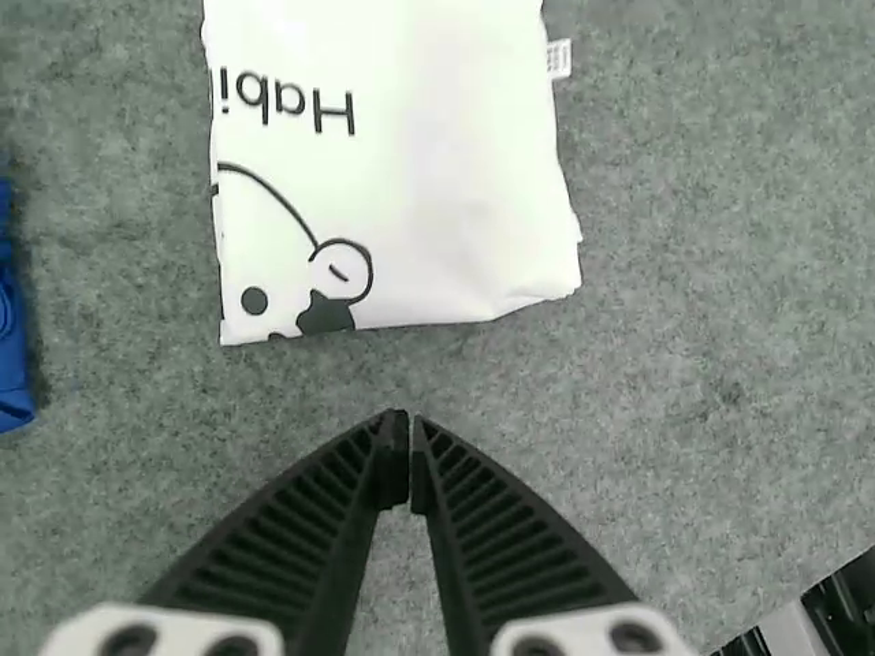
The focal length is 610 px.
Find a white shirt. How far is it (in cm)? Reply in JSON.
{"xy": [390, 151], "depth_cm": 25.7}
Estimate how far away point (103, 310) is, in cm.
23.5
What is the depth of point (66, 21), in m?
0.242
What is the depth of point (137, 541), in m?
0.229
